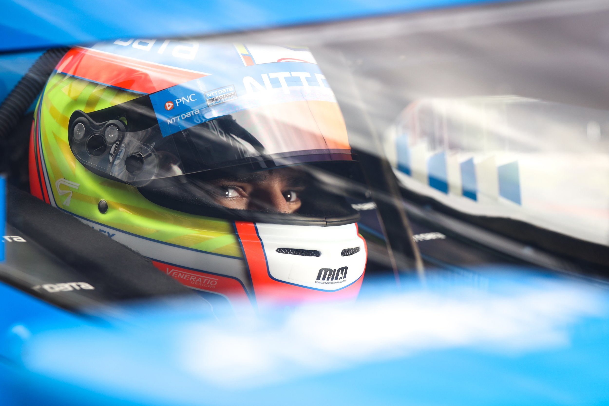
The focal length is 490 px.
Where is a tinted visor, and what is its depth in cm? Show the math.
Position in the image: (222, 148)
Opposite edges: (68, 136), (351, 158)
Size in the image = √((351 − 68)² + (158 − 136)²) = 284 px
Real size ≈ 26.4 cm
Depth = focal length × real size ÷ size in the image = 490 × 26.4 ÷ 284 = 45.5 cm
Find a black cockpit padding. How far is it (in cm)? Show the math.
Position in the image: (89, 250)
Opposite edges: (6, 203), (193, 294)
Size in the image = √((193 − 6)² + (294 − 203)²) = 208 px
Real size ≈ 16.4 cm
Depth = focal length × real size ÷ size in the image = 490 × 16.4 ÷ 208 = 38.6 cm
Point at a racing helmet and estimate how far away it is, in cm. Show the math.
Position in the image: (204, 165)
Opposite edges: (46, 87), (365, 245)
Size in the image = √((365 − 46)² + (245 − 87)²) = 356 px
Real size ≈ 33.9 cm
Depth = focal length × real size ÷ size in the image = 490 × 33.9 ÷ 356 = 46.7 cm
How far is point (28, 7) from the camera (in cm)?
36.5
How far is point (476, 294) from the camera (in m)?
0.354
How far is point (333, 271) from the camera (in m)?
0.484
